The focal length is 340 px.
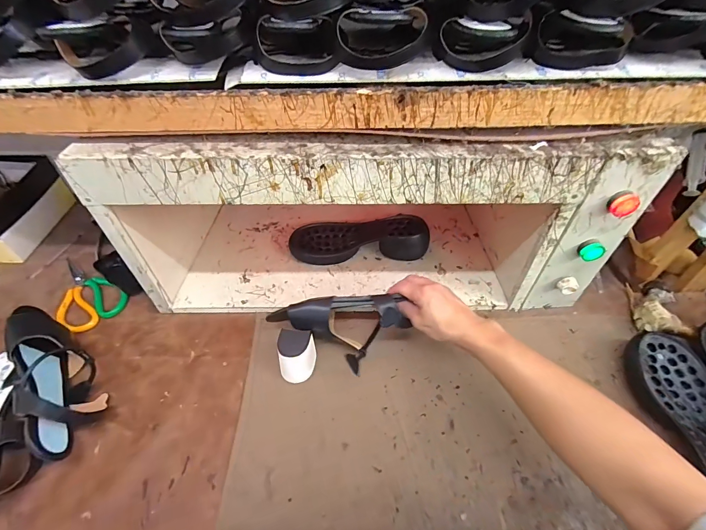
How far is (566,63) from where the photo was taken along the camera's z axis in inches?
14.34

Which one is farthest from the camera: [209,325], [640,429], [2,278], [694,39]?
[2,278]

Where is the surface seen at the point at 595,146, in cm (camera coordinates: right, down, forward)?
(26.6, -13.0, 38.2)

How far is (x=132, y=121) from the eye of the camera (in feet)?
1.211

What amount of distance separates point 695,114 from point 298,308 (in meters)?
0.494

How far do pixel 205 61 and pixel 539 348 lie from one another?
1.938ft

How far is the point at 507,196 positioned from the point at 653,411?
327mm

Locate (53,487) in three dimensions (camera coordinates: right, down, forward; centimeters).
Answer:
(-35.0, 25.9, 39.7)

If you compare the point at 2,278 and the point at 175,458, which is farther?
the point at 2,278

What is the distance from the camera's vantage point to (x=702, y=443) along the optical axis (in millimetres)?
395

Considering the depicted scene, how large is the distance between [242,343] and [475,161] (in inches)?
16.09

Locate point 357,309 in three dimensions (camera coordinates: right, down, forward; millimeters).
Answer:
(7, 72, 566)

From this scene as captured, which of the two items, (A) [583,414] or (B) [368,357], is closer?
(A) [583,414]

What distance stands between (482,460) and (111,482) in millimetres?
440

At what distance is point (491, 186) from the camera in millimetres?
394

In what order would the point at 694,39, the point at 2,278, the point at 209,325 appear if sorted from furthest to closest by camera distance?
the point at 2,278
the point at 209,325
the point at 694,39

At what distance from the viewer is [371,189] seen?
39.8cm

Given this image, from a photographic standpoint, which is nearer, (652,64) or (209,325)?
(652,64)

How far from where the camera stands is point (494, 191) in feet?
1.310

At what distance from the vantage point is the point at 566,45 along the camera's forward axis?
1.315ft

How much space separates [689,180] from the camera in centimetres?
55.3

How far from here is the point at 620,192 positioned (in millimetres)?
403

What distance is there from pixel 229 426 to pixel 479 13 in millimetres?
547
